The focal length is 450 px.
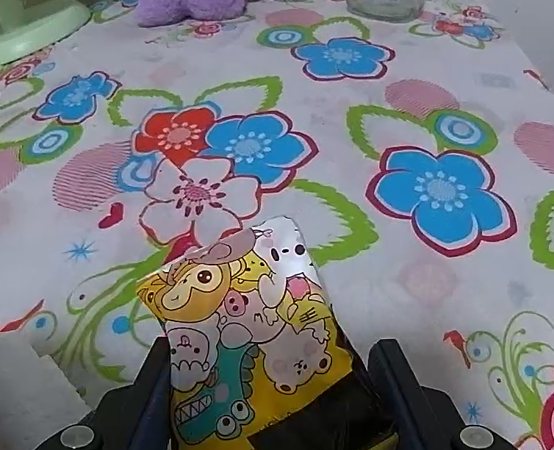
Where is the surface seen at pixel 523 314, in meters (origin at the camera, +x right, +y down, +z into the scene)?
(0.108, 0.039, 0.176)

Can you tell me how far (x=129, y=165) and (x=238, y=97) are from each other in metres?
0.097

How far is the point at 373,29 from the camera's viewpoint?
403 mm

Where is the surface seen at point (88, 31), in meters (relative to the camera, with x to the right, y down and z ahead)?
(-0.221, -0.229, 0.466)

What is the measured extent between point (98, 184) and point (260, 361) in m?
0.188

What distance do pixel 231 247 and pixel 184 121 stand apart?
193mm

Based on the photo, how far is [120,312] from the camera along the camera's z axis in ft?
0.624

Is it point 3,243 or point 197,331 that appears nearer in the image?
point 197,331

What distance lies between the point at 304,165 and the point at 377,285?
9.0cm

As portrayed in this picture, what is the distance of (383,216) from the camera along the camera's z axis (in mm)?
222

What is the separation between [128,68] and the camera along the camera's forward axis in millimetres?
368

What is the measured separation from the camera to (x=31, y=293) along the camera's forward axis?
19.9 centimetres

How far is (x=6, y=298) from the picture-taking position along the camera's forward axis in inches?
7.77

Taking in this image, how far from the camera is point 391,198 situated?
0.758 feet

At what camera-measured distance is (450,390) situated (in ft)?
0.510

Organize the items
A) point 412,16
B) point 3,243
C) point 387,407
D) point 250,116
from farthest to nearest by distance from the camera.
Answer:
point 412,16, point 250,116, point 3,243, point 387,407

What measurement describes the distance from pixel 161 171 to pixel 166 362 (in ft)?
0.562

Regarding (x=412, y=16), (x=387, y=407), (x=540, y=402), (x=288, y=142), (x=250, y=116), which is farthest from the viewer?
(x=412, y=16)

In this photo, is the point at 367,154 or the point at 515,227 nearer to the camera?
the point at 515,227

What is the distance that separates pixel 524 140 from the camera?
0.266 m

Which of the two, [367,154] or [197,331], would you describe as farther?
[367,154]

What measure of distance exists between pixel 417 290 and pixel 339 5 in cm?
38.2

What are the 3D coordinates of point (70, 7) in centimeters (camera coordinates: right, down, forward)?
(-26.0, -27.7, 48.4)
